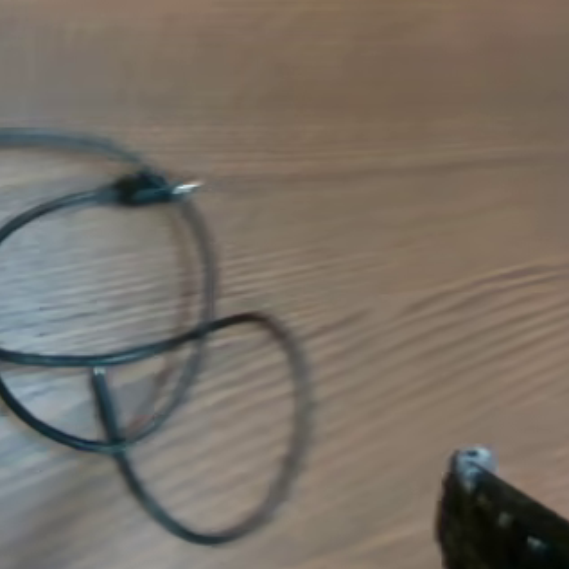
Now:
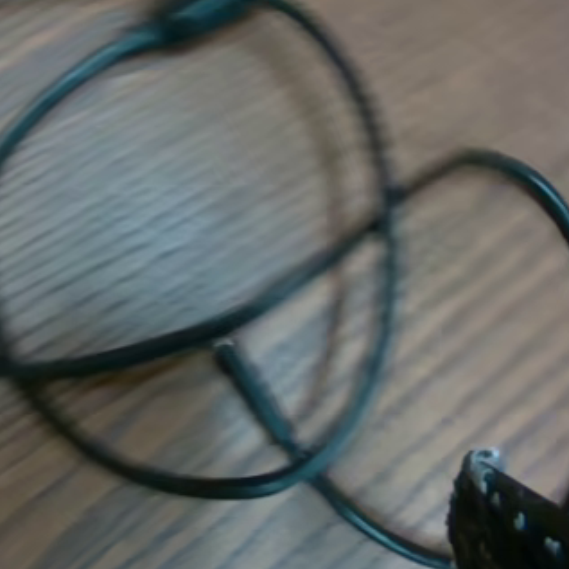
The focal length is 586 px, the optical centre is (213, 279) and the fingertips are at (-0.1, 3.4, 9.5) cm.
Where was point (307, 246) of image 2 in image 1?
[159, 336]
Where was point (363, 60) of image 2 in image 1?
[222, 247]
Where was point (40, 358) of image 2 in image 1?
[0, 347]
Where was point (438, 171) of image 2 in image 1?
[242, 318]
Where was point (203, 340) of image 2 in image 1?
[90, 365]
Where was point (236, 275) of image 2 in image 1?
[116, 338]
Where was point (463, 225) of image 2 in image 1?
[246, 353]
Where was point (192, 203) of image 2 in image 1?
[107, 291]
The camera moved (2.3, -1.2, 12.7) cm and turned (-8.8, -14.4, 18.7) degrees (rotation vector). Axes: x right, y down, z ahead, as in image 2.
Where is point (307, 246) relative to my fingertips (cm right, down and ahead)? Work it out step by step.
In image 1: (159, 336)
Lens distortion: small
Corrected for the turn = (159, 336) rotated by (8.8, 14.4, -18.7) degrees = (311, 237)
Disparity in y = 237 - 246 = -9 px, too small to triangulate
Estimated depth ≈ 17.1 cm
Right of the camera = (x - centre x) * depth / focal length = (307 - 213) * 17.1 / 586 = 2.7 cm
Down from the camera = (y - centre y) * depth / focal length = (246 - 279) * 17.1 / 586 = -1.0 cm
Offset = (right, down, depth) - fingertips = (2.7, -1.0, 17.1) - (-0.1, 3.4, 9.5) = (2.8, -4.4, 7.6) cm
Between the fingers? no
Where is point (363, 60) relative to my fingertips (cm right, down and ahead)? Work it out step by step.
In image 1: (222, 247)
Lens distortion: small
Corrected for the turn = (222, 247) rotated by (8.8, 14.4, -18.7) degrees = (346, 128)
Disparity in y = 128 - 60 = 68 px
Pixels from centre = 128 - 279 = -151 px
Depth = (focal length * move down - pixels from centre * move ahead) / disparity = (586 * (-1.2) - (-151) * 12.7) / 68 = (-703.2 - (-1917.7)) / 68 = 1214.5 / 68 = 17.9 cm
Right of the camera = (x - centre x) * depth / focal length = (363 - 213) * 17.9 / 586 = 4.6 cm
Down from the camera = (y - centre y) * depth / focal length = (60 - 279) * 17.9 / 586 = -6.7 cm
Offset = (right, down, depth) - fingertips = (4.6, -6.7, 17.9) - (-0.1, 3.4, 9.5) = (4.7, -10.1, 8.4) cm
Between the fingers? no
